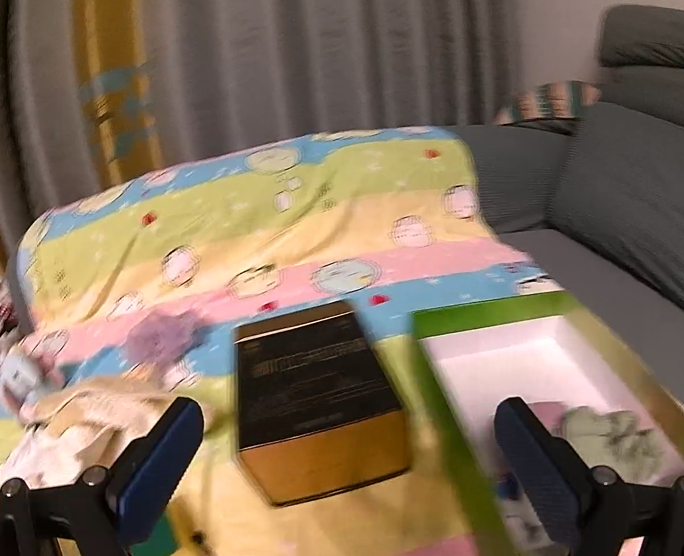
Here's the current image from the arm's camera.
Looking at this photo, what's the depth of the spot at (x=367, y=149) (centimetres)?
64.4

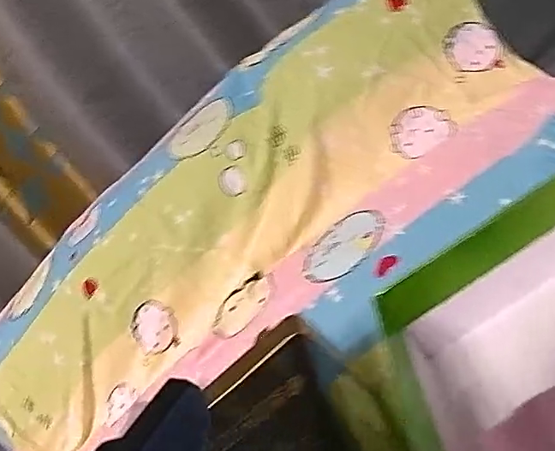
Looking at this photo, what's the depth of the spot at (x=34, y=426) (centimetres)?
73.5

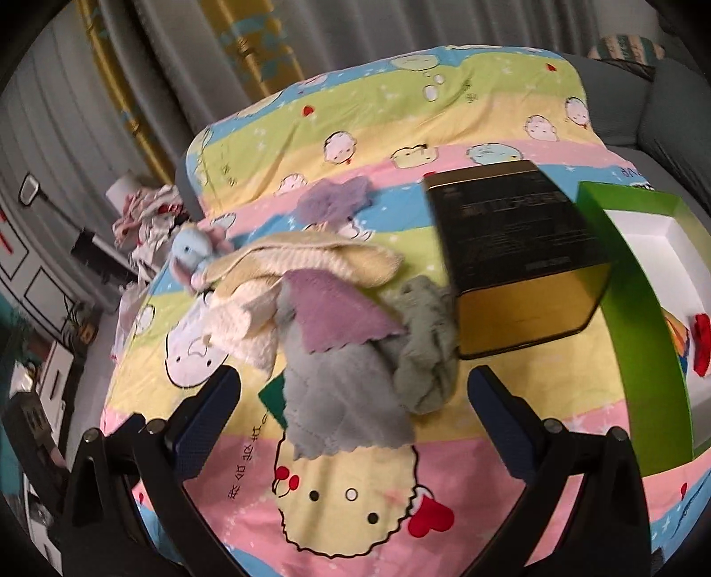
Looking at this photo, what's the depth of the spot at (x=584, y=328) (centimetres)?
17.3

